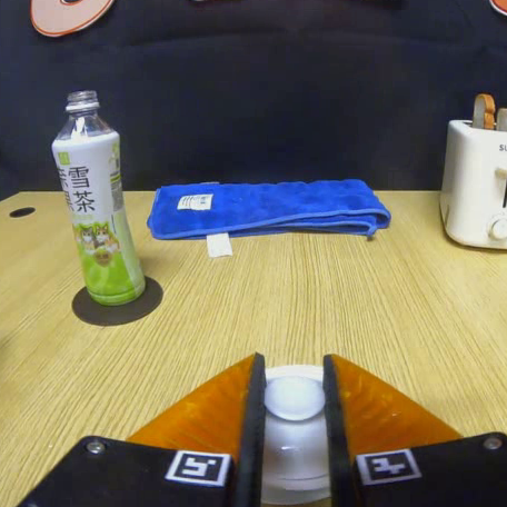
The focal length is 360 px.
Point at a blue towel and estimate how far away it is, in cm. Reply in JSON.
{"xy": [332, 206], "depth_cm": 51.6}
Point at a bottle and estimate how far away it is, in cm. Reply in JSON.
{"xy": [86, 142], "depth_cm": 25.8}
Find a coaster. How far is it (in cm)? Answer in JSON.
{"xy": [100, 315], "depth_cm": 29.4}
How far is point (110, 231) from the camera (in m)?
0.296
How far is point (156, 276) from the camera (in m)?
0.374
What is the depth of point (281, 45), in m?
0.540
